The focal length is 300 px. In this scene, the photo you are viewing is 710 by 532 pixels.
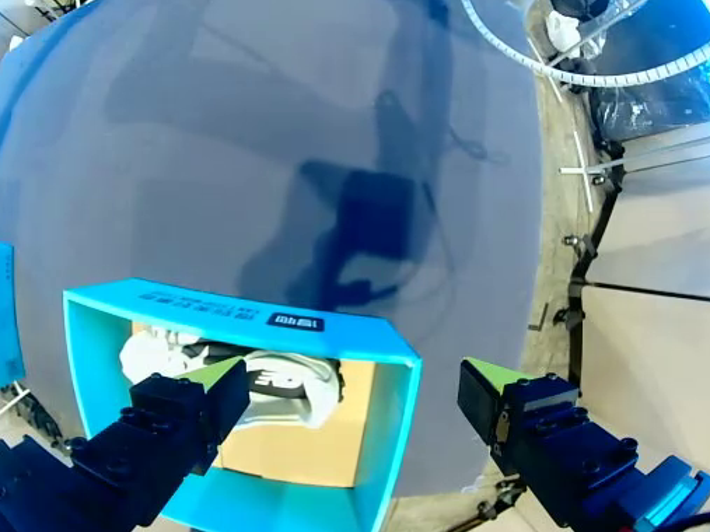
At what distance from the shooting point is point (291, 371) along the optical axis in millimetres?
281

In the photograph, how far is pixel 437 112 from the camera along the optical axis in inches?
14.53

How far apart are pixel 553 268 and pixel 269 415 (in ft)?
4.859

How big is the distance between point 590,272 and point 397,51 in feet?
4.636

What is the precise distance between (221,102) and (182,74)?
10.2cm

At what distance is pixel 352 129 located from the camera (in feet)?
1.177

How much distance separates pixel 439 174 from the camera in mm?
374

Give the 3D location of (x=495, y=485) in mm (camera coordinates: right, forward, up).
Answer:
(874, 1330, -1400)

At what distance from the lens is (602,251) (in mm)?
1119

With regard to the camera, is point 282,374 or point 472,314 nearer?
point 282,374

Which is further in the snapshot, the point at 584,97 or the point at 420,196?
the point at 584,97

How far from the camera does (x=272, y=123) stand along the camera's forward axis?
348mm

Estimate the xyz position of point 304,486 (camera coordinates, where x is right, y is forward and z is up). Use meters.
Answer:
(-0.079, 0.367, -0.349)

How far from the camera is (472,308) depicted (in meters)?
0.389

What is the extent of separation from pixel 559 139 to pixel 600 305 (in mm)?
908

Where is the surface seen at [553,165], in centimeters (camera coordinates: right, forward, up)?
(104.5, 123.1, 51.0)

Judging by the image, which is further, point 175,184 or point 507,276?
point 507,276

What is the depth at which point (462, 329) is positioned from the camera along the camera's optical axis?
38.9 cm

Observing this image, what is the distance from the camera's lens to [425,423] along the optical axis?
0.394 m

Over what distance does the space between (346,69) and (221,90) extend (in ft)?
0.596

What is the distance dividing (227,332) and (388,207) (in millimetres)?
244
